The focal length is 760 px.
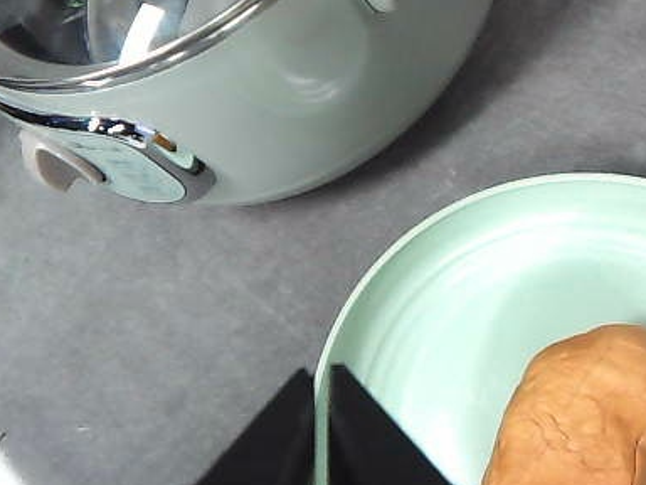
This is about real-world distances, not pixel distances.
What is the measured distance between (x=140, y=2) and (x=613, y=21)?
24.2 centimetres

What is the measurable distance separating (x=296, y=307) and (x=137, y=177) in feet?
0.317

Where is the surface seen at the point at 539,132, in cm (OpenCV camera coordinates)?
(9.6, -4.9, 33.7)

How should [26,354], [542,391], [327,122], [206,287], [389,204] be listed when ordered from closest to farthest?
[542,391] → [327,122] → [389,204] → [206,287] → [26,354]

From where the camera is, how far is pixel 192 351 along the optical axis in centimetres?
37.4

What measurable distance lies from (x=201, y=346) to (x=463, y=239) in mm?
140

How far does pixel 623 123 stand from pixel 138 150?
0.661ft

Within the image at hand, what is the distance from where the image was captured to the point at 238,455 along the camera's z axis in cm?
9.5

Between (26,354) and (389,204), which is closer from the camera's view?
(389,204)

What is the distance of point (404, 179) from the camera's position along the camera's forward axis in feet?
1.168

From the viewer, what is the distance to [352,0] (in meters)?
0.259

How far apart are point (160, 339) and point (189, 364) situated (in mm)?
22

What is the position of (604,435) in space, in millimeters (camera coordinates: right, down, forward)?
(87, 60, 240)

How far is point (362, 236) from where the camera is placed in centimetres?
35.6

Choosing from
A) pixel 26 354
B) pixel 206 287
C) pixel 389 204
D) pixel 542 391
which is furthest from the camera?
pixel 26 354

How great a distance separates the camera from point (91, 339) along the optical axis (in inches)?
15.75

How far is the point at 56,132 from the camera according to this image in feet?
0.977

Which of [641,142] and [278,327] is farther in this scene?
[278,327]

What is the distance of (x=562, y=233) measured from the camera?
1.008ft

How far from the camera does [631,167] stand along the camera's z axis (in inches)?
12.44

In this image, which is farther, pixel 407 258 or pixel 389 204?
pixel 389 204

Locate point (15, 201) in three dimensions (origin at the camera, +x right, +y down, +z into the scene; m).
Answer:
(-0.183, -0.025, 0.454)

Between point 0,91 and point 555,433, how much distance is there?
241 millimetres
